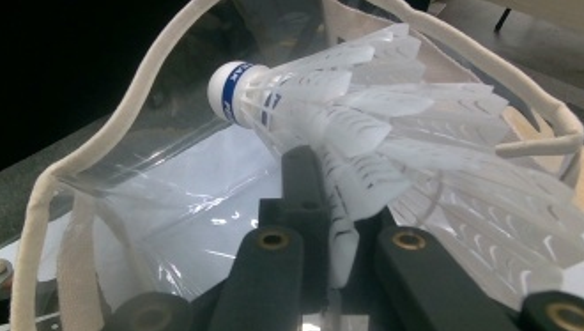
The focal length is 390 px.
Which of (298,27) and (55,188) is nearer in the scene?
(55,188)

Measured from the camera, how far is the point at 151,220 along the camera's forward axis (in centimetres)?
35.3

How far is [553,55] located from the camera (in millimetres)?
1584

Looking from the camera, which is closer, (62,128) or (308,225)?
(308,225)

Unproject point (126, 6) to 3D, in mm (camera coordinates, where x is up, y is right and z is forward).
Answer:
(361, -376, 847)

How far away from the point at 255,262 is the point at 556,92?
1.725 metres

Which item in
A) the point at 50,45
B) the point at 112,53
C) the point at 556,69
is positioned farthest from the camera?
the point at 556,69

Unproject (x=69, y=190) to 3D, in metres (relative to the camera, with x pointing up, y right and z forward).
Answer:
(-0.012, -0.107, 0.181)

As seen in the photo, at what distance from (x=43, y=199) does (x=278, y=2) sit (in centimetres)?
19.2

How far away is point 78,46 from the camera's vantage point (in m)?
0.851

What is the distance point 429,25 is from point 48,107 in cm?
97.9

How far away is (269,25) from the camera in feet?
0.906

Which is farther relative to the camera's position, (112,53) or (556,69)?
(556,69)

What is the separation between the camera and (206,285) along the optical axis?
1.036 ft

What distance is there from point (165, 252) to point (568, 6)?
4.876ft

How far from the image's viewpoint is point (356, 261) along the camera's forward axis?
0.080 metres

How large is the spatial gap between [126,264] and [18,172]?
123.4 centimetres

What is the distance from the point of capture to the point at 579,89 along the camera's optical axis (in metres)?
1.444

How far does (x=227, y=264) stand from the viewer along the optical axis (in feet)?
1.074

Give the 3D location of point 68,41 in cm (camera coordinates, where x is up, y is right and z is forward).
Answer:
(27.6, -50.0, 83.0)

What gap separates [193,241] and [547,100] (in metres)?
0.286

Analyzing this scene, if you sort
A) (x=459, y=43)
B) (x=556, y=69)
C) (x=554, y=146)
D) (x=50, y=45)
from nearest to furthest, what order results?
(x=554, y=146)
(x=459, y=43)
(x=50, y=45)
(x=556, y=69)

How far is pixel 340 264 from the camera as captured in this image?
8.2cm
